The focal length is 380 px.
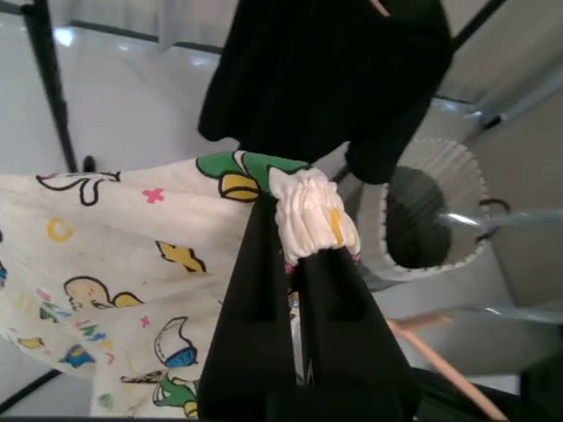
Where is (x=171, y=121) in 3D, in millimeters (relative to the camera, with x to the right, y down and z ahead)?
(-414, -339, 1406)

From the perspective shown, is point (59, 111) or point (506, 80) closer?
point (59, 111)

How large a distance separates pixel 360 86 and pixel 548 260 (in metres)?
1.349

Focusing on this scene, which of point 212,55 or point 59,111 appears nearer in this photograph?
point 59,111

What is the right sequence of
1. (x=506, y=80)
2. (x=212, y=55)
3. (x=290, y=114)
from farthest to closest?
(x=506, y=80), (x=212, y=55), (x=290, y=114)

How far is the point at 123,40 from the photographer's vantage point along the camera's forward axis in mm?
1455

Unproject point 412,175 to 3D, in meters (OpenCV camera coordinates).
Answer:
(0.457, -0.125, 1.371)

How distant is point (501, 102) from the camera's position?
202.9 centimetres

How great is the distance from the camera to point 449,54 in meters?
0.532

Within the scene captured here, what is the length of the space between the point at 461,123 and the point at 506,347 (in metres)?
1.146

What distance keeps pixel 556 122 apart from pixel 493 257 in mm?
592

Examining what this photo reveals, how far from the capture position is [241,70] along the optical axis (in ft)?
2.426

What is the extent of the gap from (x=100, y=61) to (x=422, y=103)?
1274mm

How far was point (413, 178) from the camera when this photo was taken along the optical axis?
138.1cm

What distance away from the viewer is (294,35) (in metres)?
0.621

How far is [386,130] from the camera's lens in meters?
0.631

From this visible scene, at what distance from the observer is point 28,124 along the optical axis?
3.914 feet

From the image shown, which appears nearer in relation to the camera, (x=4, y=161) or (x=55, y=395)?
(x=55, y=395)

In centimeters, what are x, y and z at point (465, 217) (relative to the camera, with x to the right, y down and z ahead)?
(54.1, 2.0, 116.1)

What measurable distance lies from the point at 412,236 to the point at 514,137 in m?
0.750

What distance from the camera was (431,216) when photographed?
1326mm

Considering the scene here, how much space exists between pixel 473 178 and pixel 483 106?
44.19 inches

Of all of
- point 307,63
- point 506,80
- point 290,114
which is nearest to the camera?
point 307,63
